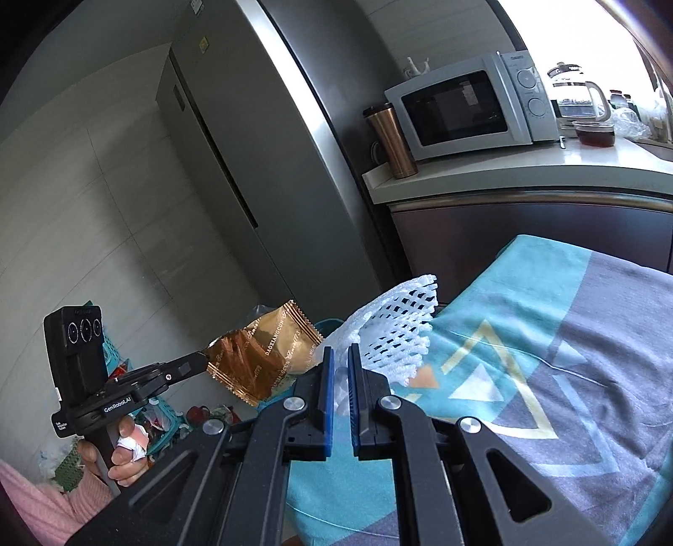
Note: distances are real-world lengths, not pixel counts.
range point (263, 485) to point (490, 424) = 18 centimetres
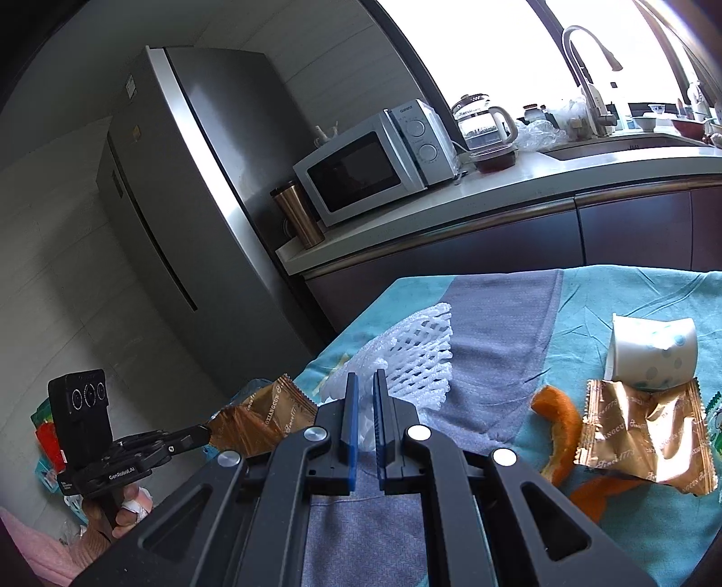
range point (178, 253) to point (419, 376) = 99 centimetres
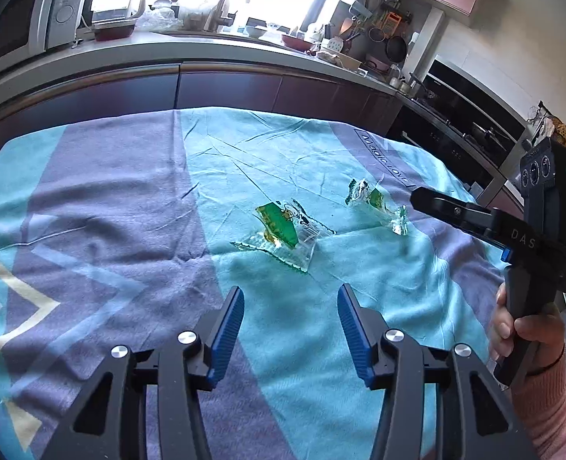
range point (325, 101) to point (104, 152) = 88 centimetres
